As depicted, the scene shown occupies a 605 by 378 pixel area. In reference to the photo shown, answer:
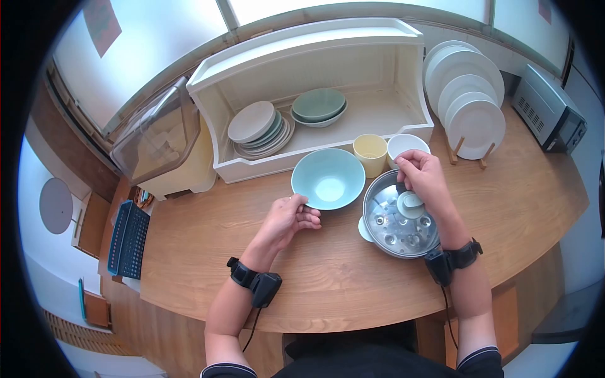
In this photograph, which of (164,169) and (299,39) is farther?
(164,169)

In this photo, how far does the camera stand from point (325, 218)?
0.42m

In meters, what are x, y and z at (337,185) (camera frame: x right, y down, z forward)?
(0.041, -0.019, 0.416)

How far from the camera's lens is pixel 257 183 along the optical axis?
49.4cm

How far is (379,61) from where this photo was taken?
477 millimetres

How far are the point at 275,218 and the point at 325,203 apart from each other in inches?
4.65

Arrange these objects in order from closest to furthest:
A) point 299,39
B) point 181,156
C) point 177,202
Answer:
point 299,39, point 181,156, point 177,202

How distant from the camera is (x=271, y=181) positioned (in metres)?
0.49

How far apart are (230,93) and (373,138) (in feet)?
1.51

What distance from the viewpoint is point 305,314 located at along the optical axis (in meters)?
0.32

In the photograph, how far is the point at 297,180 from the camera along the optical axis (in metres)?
0.41

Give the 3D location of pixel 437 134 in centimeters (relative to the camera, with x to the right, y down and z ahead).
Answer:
(33.6, -16.8, 45.5)

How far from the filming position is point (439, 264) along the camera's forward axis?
0.25 m

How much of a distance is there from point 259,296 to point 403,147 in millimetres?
414

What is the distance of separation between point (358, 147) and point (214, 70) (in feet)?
1.38

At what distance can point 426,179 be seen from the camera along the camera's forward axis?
0.27 m

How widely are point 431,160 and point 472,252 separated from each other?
166mm

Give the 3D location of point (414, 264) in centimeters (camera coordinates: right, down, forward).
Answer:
(19.0, 13.9, 33.1)

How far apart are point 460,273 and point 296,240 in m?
0.33

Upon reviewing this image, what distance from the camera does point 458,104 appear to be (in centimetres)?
34.3

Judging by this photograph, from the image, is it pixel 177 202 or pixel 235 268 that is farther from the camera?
pixel 177 202

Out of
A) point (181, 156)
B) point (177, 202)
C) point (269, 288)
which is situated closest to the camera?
point (269, 288)
